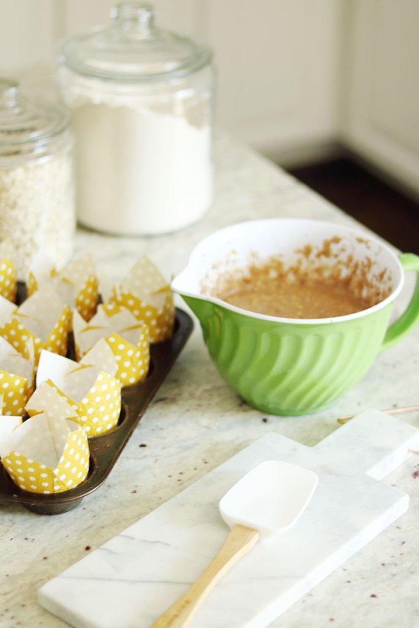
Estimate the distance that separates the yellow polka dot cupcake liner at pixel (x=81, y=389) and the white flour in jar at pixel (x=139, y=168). roughly 378 mm
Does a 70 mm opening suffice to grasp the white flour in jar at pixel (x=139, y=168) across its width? no
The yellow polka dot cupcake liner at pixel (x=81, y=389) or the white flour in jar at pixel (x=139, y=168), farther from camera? the white flour in jar
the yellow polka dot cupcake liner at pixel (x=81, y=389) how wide roughly 70 mm
